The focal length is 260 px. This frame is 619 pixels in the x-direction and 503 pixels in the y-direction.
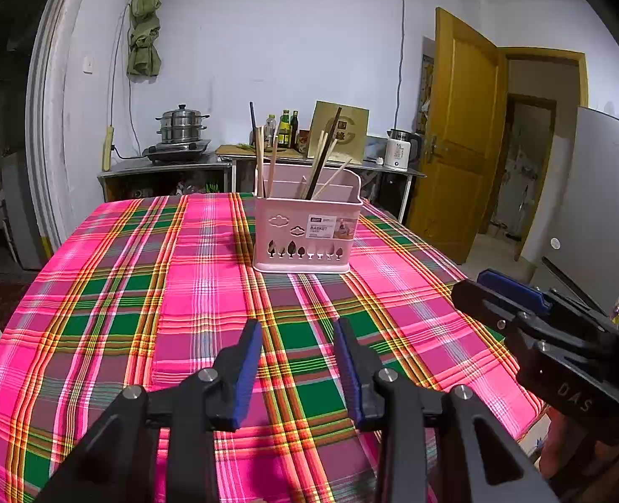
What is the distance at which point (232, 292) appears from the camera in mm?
317

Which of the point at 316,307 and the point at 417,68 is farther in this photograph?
the point at 417,68

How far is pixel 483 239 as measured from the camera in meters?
2.794

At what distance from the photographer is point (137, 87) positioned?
115.6 cm

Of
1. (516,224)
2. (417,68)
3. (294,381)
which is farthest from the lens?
(516,224)

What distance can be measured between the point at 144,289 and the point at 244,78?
1567 mm

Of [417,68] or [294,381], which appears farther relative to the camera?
[417,68]

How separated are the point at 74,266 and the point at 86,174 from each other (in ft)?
3.116

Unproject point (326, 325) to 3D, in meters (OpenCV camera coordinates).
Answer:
(0.019, 0.084, 0.286)

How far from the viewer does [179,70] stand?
119.1 cm

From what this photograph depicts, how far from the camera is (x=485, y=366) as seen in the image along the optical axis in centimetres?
23.9

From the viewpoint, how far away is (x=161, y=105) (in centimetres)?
127.4

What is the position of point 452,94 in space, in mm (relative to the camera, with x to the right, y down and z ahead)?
(940, -1019, 1261)

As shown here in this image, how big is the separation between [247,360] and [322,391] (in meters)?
0.155

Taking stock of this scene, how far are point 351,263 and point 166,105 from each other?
5.332 feet

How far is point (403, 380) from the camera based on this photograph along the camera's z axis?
73 mm

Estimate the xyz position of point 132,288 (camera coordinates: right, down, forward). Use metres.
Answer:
(-0.236, 0.049, 0.286)

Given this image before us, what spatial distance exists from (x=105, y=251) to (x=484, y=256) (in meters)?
2.961

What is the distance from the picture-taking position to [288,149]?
56.43 inches

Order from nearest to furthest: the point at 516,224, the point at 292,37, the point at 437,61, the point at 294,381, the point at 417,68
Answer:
1. the point at 294,381
2. the point at 437,61
3. the point at 292,37
4. the point at 417,68
5. the point at 516,224

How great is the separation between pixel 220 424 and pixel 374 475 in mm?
164

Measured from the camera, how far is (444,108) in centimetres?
130.2
